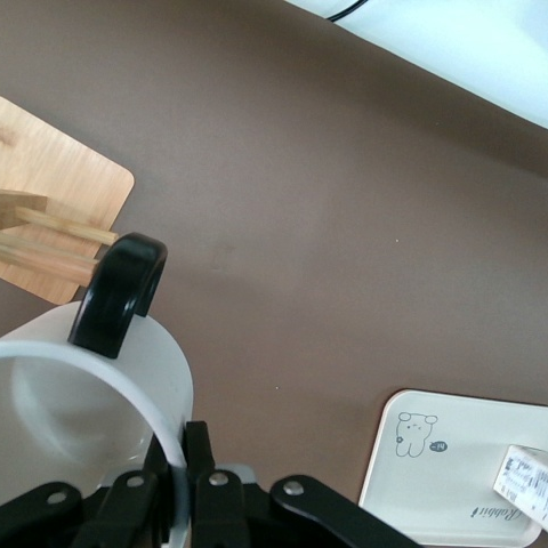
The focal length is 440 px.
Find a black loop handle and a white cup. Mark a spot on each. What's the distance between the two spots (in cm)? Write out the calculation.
Black loop handle: pixel (126, 276), depth ≈ 13.2 cm
White cup: pixel (15, 413), depth ≈ 20.0 cm
Offset in the image plane ≈ 8.9 cm
Depth offset = 20.0 - 13.2 = 6.8 cm
Total distance = √(offset in the image plane² + depth offset²) = √(8.9² + 6.8²) = 11.2 cm
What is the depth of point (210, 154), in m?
0.478
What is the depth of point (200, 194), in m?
0.483
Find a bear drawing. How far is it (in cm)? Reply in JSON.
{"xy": [416, 427], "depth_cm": 58.7}
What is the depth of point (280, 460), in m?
0.557
